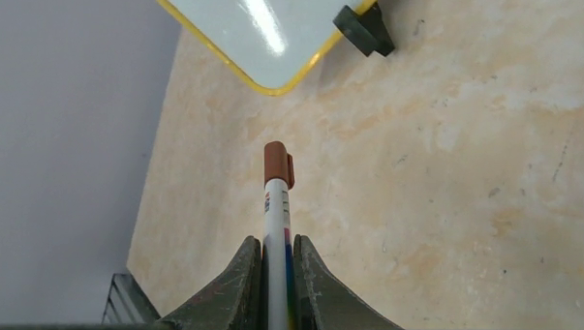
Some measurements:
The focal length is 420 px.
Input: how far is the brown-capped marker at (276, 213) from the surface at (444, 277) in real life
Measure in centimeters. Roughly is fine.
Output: I get 10 cm.
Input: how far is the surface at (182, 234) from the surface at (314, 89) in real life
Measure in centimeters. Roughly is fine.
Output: I get 26 cm.
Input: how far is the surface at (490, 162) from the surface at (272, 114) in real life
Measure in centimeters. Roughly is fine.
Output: I get 22 cm.
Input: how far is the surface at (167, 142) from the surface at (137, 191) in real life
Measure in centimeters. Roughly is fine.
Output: I get 14 cm.
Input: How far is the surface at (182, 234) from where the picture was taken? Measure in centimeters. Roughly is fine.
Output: Roughly 50 cm from the viewpoint.
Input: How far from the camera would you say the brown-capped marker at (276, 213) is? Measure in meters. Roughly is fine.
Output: Maybe 0.16 m.
